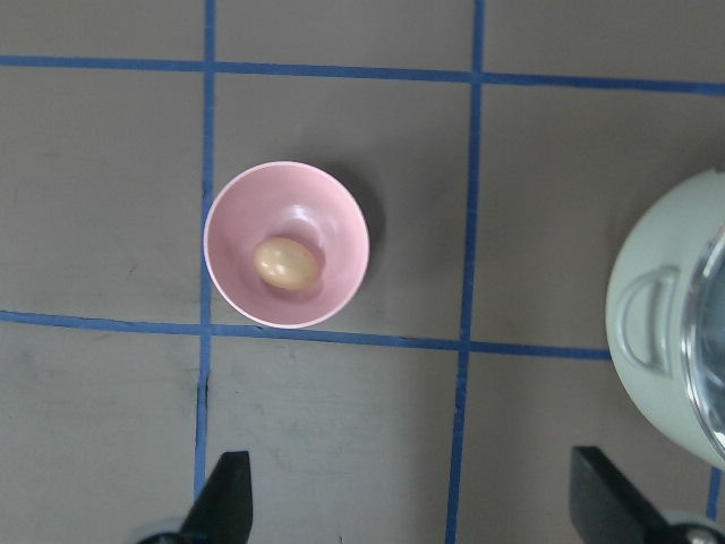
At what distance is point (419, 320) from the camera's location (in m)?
0.483

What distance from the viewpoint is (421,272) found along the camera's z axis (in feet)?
1.575

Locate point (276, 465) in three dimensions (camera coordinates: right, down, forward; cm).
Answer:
(-8.5, 18.3, 49.4)

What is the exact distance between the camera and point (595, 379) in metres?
0.481

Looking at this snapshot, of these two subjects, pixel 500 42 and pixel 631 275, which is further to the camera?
pixel 500 42

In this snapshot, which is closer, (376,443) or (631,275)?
(631,275)

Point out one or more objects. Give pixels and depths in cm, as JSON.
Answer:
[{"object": "egg", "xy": [284, 261], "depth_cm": 45.1}]

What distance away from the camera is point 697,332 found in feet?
1.142

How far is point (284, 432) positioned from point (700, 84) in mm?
491

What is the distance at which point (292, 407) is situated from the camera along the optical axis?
0.491 metres

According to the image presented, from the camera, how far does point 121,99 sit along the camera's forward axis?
0.479 metres

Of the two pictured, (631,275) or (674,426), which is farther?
(631,275)

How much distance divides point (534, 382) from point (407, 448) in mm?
132

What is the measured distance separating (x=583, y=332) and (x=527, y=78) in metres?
0.235

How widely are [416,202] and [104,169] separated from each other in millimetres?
289

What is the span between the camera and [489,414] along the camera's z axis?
1.593ft

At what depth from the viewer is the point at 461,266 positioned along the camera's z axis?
0.479 meters

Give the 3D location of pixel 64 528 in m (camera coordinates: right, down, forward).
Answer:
(-0.293, 0.249, 0.504)
